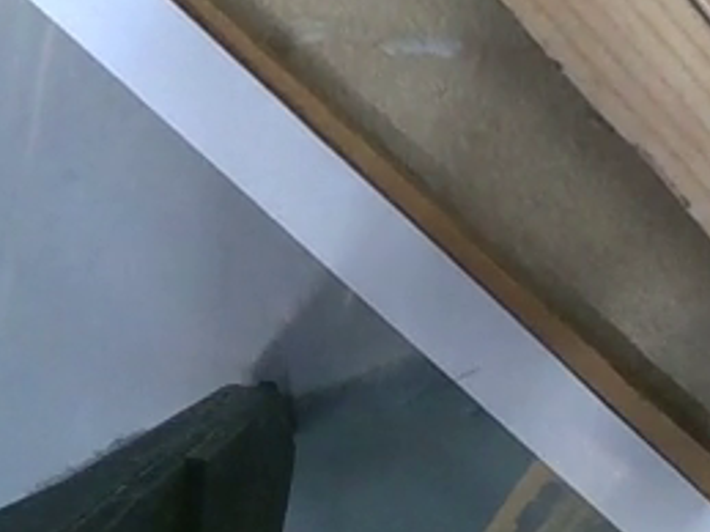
**Question:** how far is the spot at pixel (648, 527) from the spot at pixel (672, 23) in real life
Use centimetres. Don't use digits.
**Answer:** Seven centimetres

**Question:** How far away from the viewer does the spot at pixel (319, 56) sit (centimetres)? Don't use digits.
**Answer:** Fourteen centimetres

**Question:** Check whether the distance from the camera to the spot at pixel (322, 122) is below 20 centimetres.
**Answer:** Yes

**Question:** How much distance separates the camera from the spot at pixel (503, 160) (centimetres)? Don't use digits.
**Answer:** Fourteen centimetres

